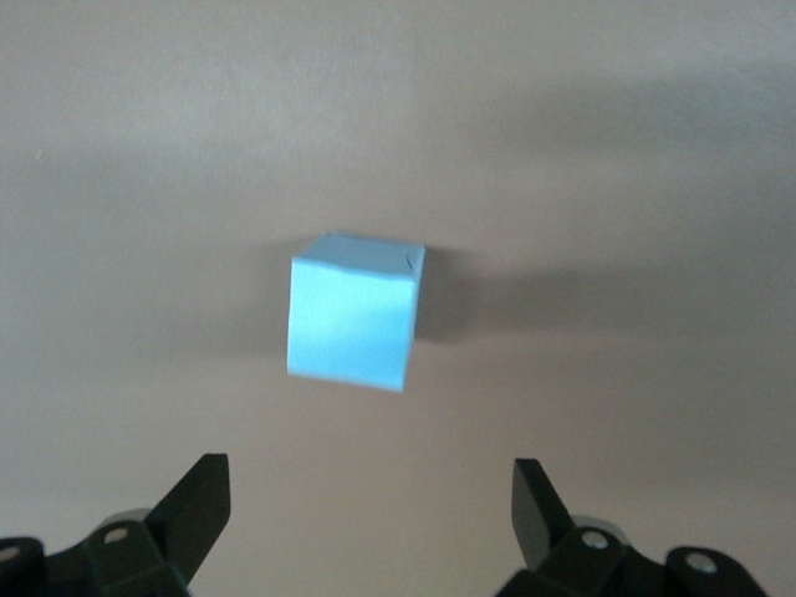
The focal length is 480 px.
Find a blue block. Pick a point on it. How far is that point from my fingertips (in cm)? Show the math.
Where the fingertips would meet: pixel (371, 486), depth ≈ 16.4 cm
Blue block: pixel (352, 312), depth ≈ 22.1 cm
Ahead = object depth − fingertip depth = 22.1 − 16.4 = 5.7 cm
Right of the fingertips ≈ -1.2 cm
Down from the fingertips ≈ -5.8 cm
Distance = √(ahead² + right² + down²) = √(5.7² + (-1.2)² + (-5.8)²) = 8.2 cm
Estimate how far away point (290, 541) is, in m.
0.358
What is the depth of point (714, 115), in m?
0.231
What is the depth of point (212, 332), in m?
0.303
